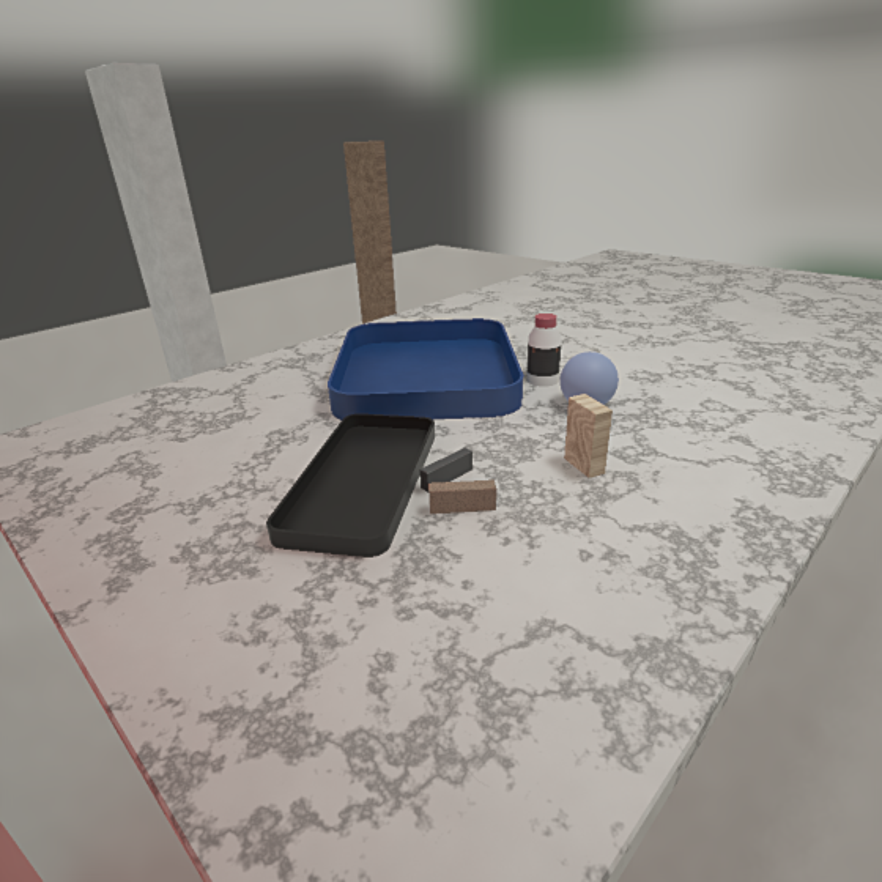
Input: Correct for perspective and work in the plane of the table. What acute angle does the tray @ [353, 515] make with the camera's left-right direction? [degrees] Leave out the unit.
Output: 79
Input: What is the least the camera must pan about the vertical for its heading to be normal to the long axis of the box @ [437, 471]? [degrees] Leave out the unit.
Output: 42
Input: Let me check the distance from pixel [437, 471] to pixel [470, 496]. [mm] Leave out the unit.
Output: 54
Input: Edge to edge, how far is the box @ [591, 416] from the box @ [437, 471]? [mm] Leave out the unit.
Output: 103
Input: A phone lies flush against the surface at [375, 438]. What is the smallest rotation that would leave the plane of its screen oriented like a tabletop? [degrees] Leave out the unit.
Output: 0
